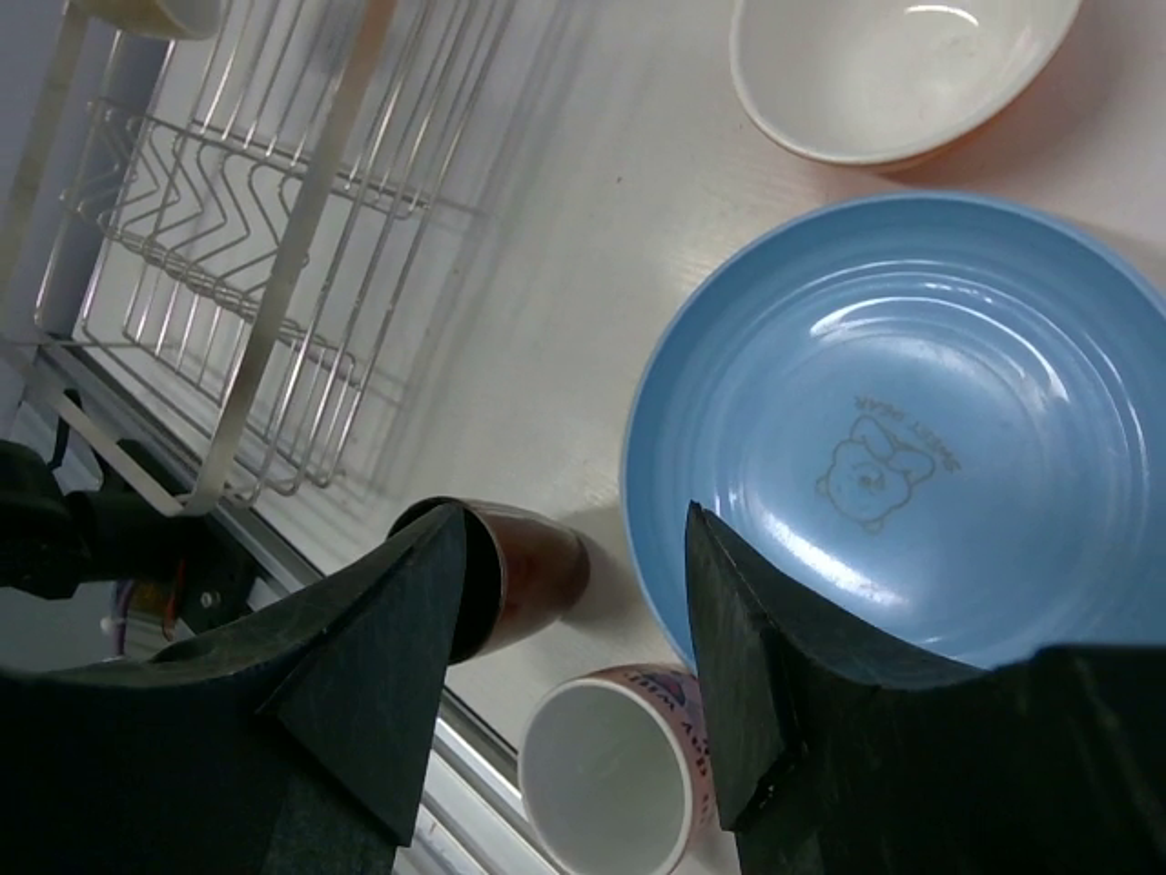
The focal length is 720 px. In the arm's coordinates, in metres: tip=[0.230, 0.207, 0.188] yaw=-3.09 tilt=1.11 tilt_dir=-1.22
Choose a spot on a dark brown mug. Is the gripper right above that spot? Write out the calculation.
Dark brown mug: at (529, 566)
Where the gripper would land: (795, 531)
Offset right in the image ~ -0.096 m
Offset up in the image ~ -0.013 m
Image right, in the arm's axes = (cos(yaw), sin(yaw)) = (cos(-3.09), sin(-3.09)) = (-0.999, -0.052)
Image up, in the arm's axes = (-sin(yaw), cos(yaw)) = (0.052, -0.999)
Move = offset right * image right + offset up * image up = -0.096 * (-0.999, -0.052) + (-0.013) * (0.052, -0.999) = (0.095, 0.018) m
New position = tip + move = (0.230, 0.207) + (0.095, 0.018) = (0.325, 0.225) m
Length of the move = sqrt(0.095**2 + 0.018**2) = 0.097 m
Lined up (within 0.02 m)? 0.097 >= 0.02, so no
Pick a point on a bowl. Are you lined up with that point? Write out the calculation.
Bowl: at (868, 82)
Where the gripper would land: (795, 531)
Offset right in the image ~ 0.036 m
Offset up in the image ~ 0.190 m
Image right, in the arm's axes = (cos(yaw), sin(yaw)) = (cos(-3.09), sin(-3.09)) = (-0.999, -0.052)
Image up, in the arm's axes = (-sin(yaw), cos(yaw)) = (0.052, -0.999)
Move = offset right * image right + offset up * image up = 0.036 * (-0.999, -0.052) + 0.190 * (0.052, -0.999) = (-0.026, -0.192) m
New position = tip + move = (0.230, 0.207) + (-0.026, -0.192) = (0.204, 0.015) m
Length of the move = sqrt((-0.026)**2 + (-0.192)**2) = 0.194 m
Lined up (within 0.02 m)? 0.194 >= 0.02, so no
